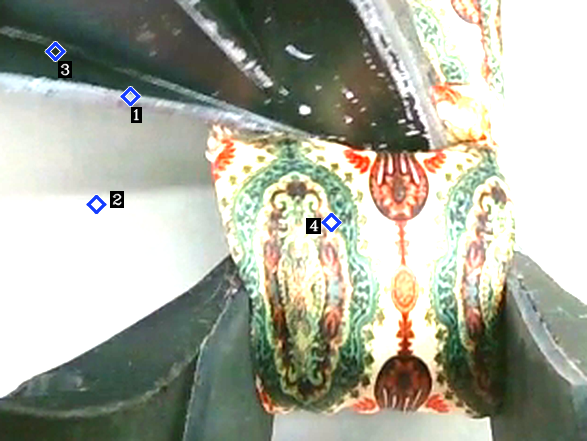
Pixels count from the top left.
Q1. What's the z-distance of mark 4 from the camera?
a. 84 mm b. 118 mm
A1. b

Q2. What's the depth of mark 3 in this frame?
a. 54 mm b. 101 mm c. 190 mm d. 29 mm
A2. b

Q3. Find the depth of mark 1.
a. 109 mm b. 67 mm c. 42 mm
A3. a

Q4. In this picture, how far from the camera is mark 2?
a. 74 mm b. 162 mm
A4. b

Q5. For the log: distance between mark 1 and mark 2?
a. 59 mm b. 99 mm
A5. a

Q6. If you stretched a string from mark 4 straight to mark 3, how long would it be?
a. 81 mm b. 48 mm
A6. b

